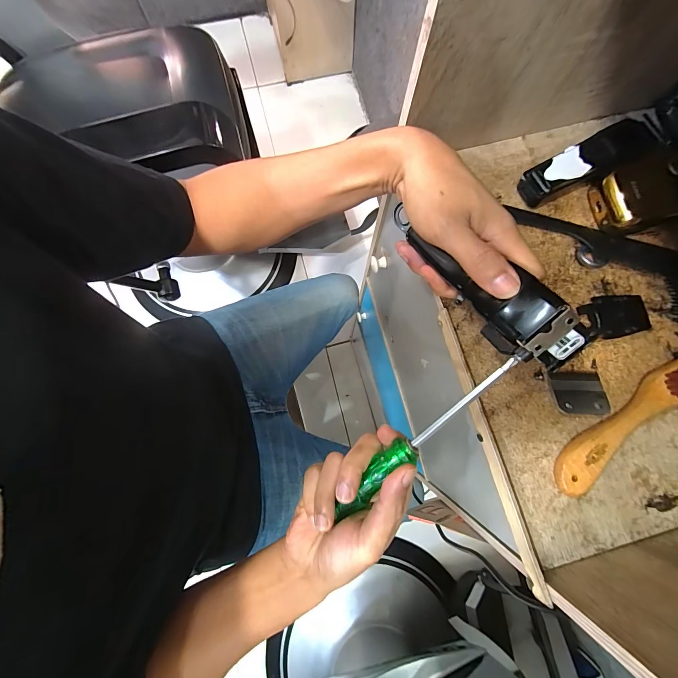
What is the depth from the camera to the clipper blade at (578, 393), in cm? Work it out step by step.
Opposite edges: (551, 393), (606, 393)
Physical size parallel to the image plane ≈ 4.7 cm
Size in pixels = 606 - 551 = 55 px
Focal length ≈ 320 px
Depth = focal length × physical size / size in pixels = 320 × 4.7 / 55 = 27.3 cm
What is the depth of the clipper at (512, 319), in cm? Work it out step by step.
Opposite edges: (408, 228), (573, 356)
Physical size parallel to the image plane ≈ 16.0 cm
Size in pixels = √((573 - 408)² + (356 - 228)²) = 209 px
Depth = focal length × physical size / size in pixels = 320 × 16.0 / 209 = 24.5 cm
